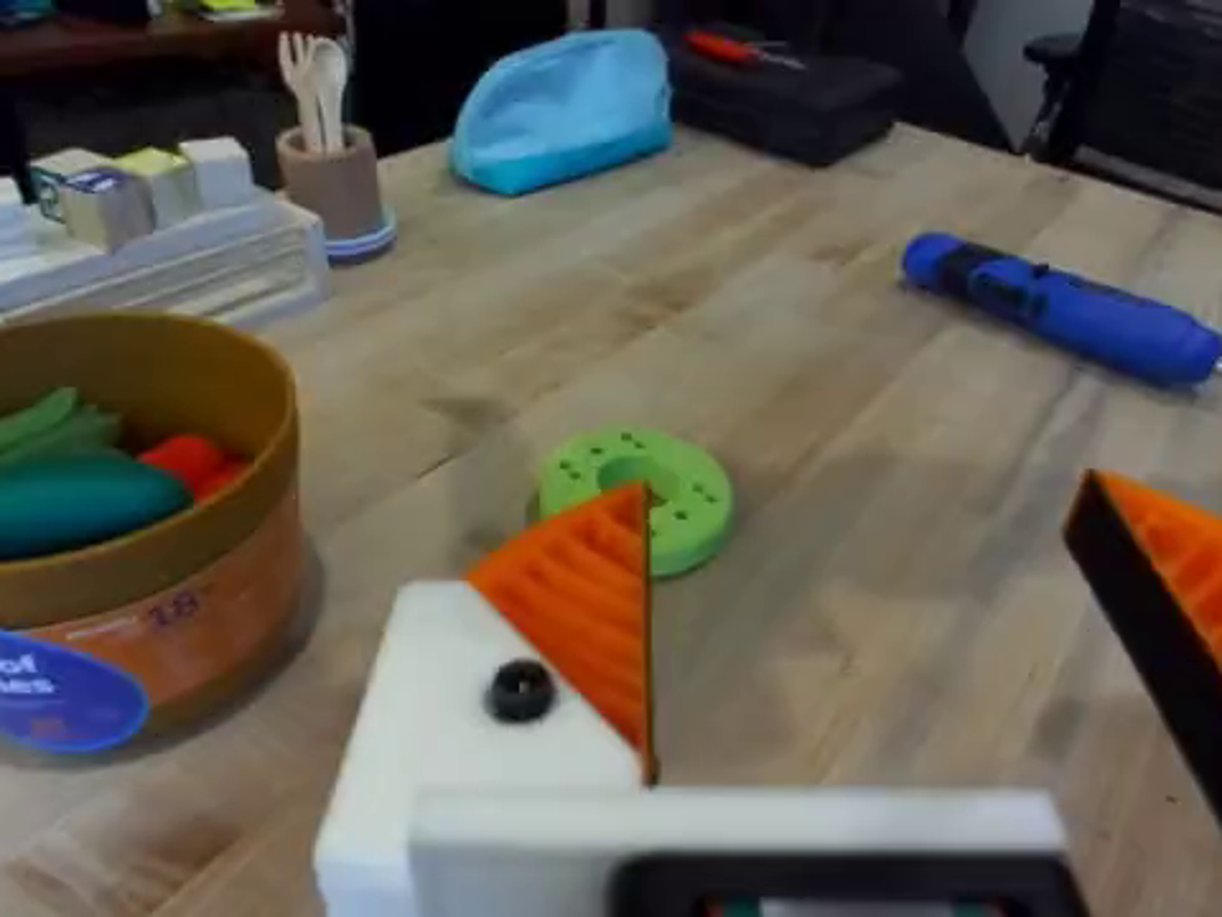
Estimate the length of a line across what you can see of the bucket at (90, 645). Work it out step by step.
True size ≈ 15.3 cm
Opposite edges: (54, 318), (74, 751)
Apparent size = √((74 - 54)² + (751 - 318)²) = 433 px
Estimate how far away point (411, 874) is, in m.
0.129
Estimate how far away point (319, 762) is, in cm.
31.5
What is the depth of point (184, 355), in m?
0.350
